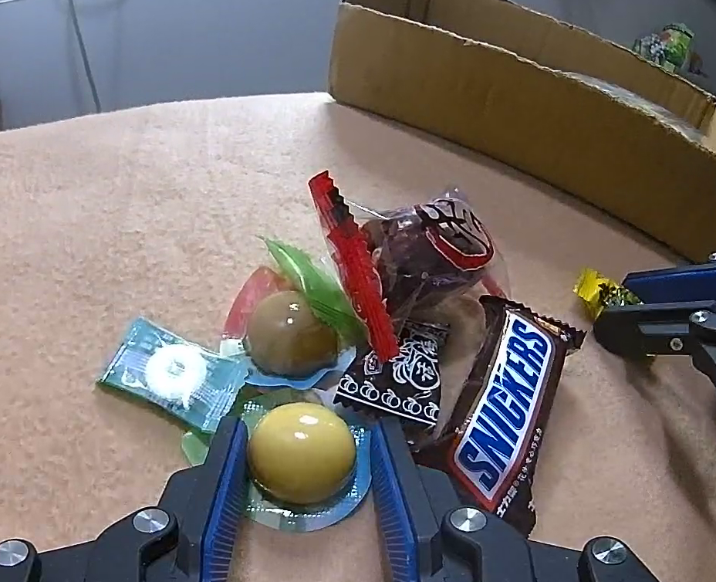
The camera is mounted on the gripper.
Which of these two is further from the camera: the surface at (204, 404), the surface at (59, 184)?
surface at (59, 184)
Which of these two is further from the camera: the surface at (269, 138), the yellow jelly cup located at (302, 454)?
surface at (269, 138)
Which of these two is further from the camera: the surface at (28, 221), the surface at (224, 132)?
surface at (224, 132)
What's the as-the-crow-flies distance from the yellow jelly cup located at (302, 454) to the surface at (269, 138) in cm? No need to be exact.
17
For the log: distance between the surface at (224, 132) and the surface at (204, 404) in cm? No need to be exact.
15
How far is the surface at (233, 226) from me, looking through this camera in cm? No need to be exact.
18
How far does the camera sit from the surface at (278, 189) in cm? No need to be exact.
20
